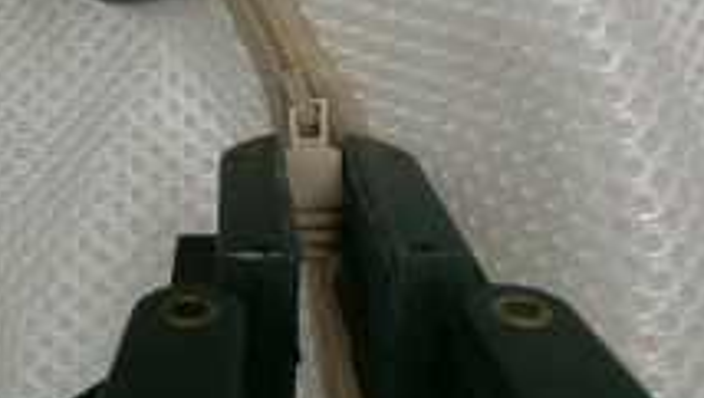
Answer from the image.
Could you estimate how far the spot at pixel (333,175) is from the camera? About 9.6 centimetres from the camera.
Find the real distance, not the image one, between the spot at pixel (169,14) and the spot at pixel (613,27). Approximately 7.7 centimetres.
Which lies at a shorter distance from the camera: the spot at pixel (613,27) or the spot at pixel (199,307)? The spot at pixel (199,307), by the look of it.
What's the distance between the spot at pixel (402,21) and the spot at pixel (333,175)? 3.8 centimetres
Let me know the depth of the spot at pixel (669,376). Maybe 12.2 centimetres.
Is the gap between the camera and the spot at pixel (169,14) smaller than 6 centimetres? no
